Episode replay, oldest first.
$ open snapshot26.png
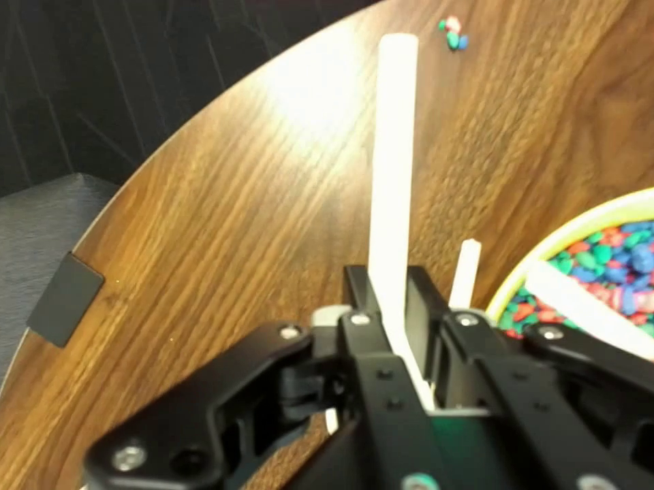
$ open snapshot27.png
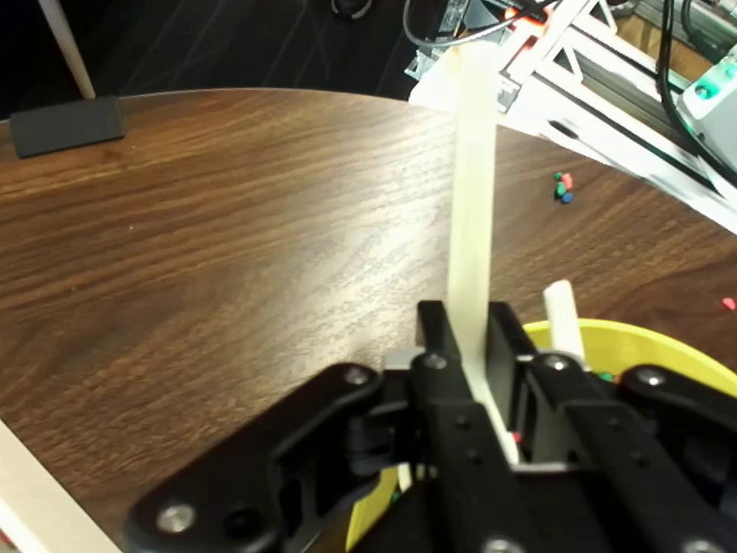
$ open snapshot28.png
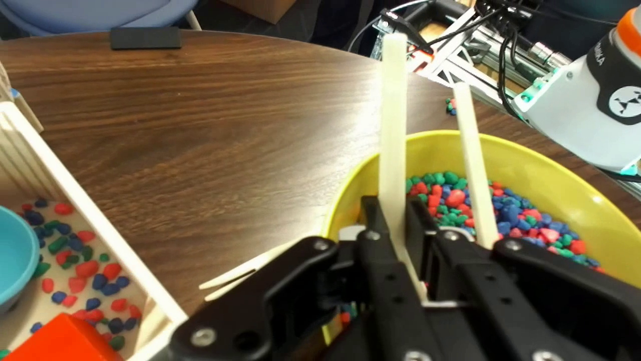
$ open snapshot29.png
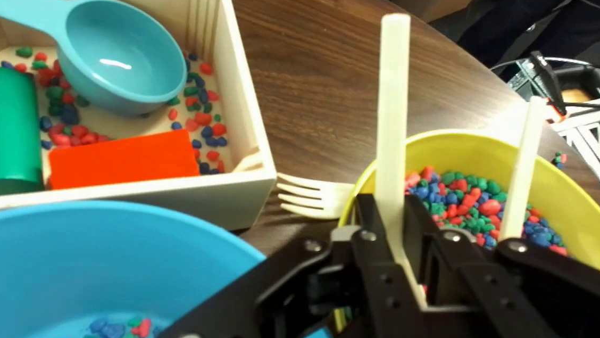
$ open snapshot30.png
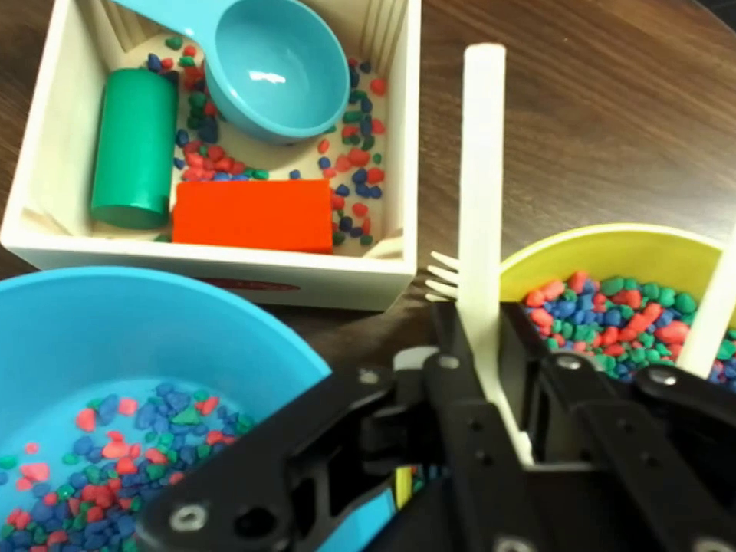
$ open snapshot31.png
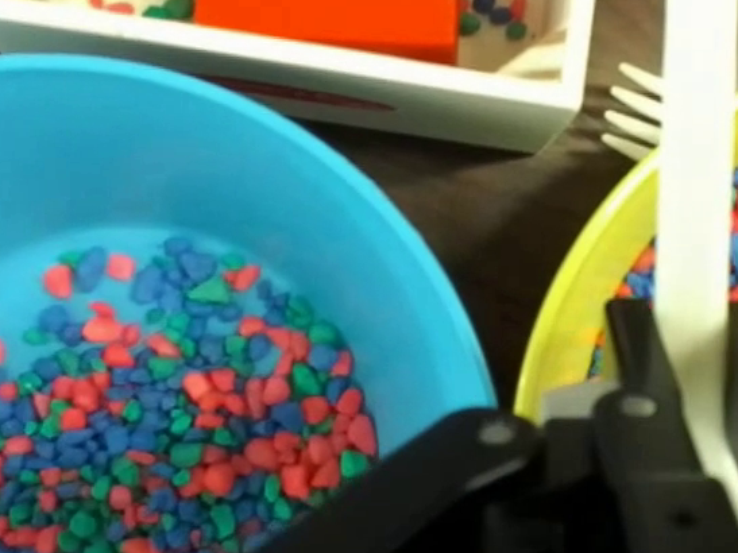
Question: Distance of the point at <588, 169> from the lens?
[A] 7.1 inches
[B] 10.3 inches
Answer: B

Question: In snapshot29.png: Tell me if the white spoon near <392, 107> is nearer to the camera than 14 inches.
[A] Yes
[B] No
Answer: A

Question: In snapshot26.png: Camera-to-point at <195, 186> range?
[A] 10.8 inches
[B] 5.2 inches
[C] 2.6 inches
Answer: A

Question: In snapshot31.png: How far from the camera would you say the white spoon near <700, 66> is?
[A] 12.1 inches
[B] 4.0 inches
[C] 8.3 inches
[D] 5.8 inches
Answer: D

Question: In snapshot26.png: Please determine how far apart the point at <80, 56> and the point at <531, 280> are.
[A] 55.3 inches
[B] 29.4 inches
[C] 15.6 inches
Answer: A

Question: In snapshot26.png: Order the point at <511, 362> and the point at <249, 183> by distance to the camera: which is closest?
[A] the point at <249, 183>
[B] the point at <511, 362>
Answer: B

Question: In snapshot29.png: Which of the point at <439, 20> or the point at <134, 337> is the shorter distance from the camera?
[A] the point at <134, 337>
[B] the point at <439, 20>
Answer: A

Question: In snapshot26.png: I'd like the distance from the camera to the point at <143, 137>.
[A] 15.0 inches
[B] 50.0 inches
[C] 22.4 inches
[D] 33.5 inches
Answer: B

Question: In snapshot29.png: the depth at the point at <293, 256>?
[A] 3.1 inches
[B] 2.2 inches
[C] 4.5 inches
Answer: C

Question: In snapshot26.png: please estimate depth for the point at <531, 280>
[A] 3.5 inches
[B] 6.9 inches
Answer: B

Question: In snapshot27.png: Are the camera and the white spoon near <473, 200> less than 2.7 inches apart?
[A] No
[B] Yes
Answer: A

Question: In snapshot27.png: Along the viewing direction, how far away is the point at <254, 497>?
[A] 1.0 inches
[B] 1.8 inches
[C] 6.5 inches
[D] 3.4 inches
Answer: D

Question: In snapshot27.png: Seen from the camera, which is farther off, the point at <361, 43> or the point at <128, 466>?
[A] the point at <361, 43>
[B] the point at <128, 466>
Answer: A

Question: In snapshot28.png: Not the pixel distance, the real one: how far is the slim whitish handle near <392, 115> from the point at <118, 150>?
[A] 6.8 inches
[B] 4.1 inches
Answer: A

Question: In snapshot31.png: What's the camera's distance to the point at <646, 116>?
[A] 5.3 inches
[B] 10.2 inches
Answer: B

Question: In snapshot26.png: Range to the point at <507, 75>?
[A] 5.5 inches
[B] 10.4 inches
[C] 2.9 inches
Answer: B

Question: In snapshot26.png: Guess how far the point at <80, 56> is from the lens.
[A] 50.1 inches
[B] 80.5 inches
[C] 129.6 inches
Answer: A

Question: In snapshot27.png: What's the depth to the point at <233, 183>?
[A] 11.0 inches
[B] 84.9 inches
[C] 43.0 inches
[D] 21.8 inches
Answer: A

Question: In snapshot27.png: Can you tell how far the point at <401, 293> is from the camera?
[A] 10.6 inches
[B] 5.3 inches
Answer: A

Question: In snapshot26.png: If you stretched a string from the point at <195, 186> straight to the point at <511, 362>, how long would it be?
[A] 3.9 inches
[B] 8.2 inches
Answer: B

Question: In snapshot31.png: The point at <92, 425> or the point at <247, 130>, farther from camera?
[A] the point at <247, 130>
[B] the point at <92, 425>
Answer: B

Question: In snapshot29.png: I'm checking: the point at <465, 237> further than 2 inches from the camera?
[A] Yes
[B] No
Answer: A

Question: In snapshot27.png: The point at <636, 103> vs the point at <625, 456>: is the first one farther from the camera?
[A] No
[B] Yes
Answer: B

